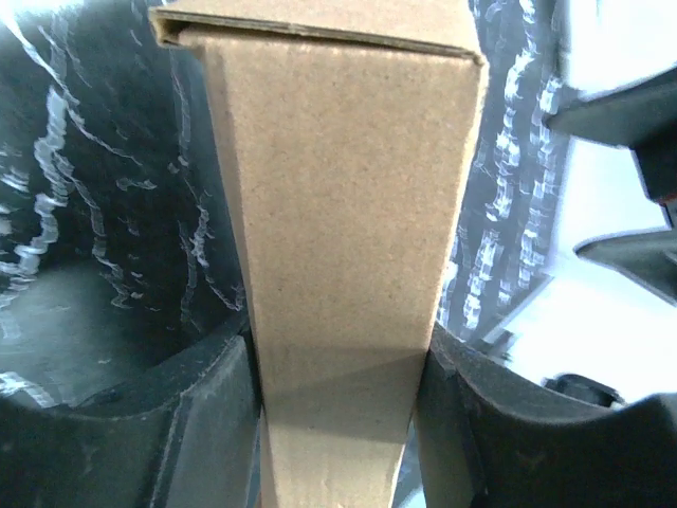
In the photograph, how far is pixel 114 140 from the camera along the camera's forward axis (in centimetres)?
16.3

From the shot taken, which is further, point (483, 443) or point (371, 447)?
point (371, 447)

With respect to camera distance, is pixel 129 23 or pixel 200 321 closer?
pixel 129 23

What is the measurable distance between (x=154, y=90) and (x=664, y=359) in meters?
0.772

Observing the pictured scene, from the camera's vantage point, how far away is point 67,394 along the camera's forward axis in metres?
0.174

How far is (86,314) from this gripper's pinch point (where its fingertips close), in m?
0.096

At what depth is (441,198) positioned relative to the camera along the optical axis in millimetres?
84

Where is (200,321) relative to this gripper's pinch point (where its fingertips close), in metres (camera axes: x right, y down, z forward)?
(-0.063, 0.012, 0.065)

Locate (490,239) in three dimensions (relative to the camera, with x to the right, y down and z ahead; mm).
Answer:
(156, -15, 467)

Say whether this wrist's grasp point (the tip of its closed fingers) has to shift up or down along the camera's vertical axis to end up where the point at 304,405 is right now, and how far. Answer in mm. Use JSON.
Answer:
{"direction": "down", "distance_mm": 22}

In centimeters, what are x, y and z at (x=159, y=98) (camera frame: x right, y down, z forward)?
(-6.7, -5.8, 17.1)

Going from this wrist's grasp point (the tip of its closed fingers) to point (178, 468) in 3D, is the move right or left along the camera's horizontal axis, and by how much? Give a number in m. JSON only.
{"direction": "left", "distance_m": 0.022}

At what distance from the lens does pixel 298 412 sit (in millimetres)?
124

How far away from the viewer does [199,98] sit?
183mm

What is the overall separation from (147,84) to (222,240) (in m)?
0.073

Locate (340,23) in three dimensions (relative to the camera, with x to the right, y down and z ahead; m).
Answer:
(0.000, -0.035, 0.069)

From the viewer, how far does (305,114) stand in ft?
0.248

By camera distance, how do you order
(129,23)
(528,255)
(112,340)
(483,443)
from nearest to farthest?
1. (483,443)
2. (129,23)
3. (112,340)
4. (528,255)

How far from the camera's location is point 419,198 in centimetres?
8.4

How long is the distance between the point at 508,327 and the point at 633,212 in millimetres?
243

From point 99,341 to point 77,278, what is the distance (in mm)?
28

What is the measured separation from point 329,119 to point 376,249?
0.028 metres

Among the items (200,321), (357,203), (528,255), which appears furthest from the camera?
(528,255)

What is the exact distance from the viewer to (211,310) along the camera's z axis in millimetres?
217

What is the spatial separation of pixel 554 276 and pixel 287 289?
73.1 centimetres

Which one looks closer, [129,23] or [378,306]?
[378,306]

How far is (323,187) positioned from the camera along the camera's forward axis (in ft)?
0.273
